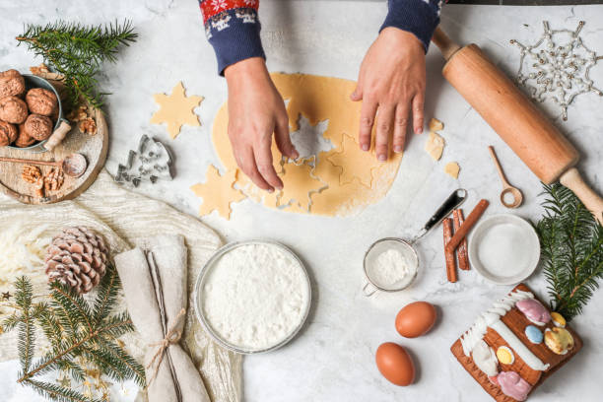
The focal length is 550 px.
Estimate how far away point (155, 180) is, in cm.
79.2
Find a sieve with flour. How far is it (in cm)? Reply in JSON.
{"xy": [401, 253], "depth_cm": 75.4}
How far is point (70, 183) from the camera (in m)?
0.773
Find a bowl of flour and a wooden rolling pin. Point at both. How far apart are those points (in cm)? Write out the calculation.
Bowl of flour: at (252, 296), depth ≈ 73.6 cm
Wooden rolling pin: at (514, 118), depth ≈ 70.2 cm
Offset across the image ≈ 41.2 cm
Depth offset = 73.6 - 70.2 = 3.4 cm
Straight-line distance = √(offset across the image² + depth offset²) = √(41.2² + 3.4²) = 41.3 cm
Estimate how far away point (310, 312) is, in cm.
76.2
